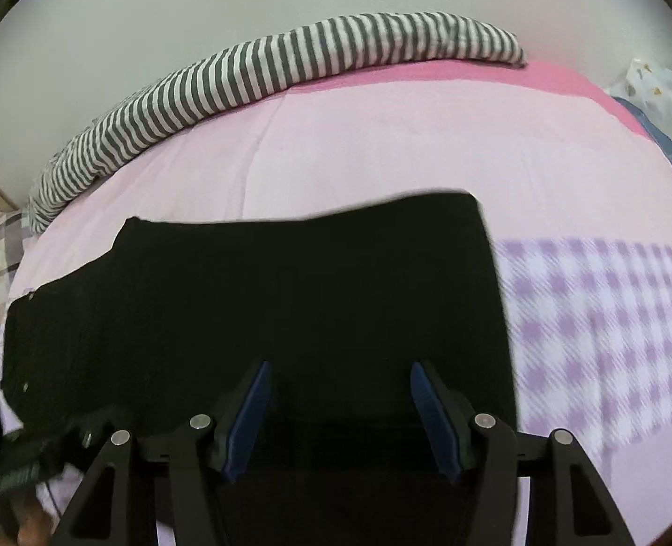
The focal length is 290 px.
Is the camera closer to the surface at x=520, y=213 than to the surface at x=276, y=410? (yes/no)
No.
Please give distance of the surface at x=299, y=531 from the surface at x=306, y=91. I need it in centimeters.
Just about 41.5 centimetres.
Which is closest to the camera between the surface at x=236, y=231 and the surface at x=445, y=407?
Looks like the surface at x=445, y=407.
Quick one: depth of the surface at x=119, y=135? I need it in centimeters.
The camera is 30.9 centimetres from the surface at x=119, y=135.
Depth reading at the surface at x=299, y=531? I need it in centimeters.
About 8.9 centimetres.
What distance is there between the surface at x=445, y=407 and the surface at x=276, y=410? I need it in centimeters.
About 7.9 centimetres.
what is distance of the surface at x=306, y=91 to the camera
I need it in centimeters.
Depth: 31.5 centimetres.
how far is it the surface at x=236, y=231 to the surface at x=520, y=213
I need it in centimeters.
I get 19.2 centimetres.
